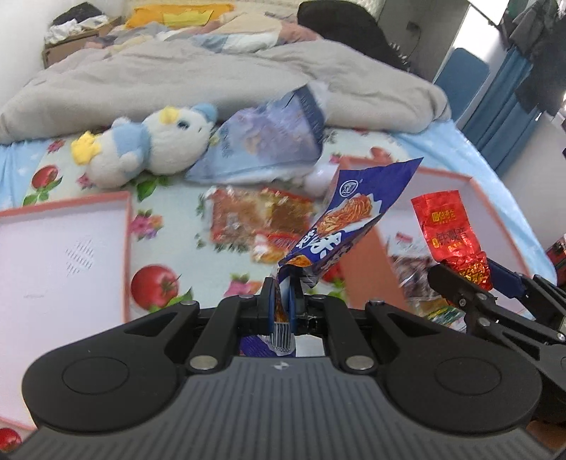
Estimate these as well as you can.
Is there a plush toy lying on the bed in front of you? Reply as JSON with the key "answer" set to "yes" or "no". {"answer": "yes"}
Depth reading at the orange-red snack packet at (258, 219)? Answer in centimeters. 41.4
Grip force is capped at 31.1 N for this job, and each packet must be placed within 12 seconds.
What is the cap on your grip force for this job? 31.1 N
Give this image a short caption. Two grippers sorting snacks on a bed
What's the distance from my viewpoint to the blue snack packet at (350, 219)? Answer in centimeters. 12.9
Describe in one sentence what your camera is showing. A black gripper holds a blue snack packet above a bed with a floral sheet, where other packets, plush toys and two shallow boxes lie, while a second gripper on the right holds a red packet.
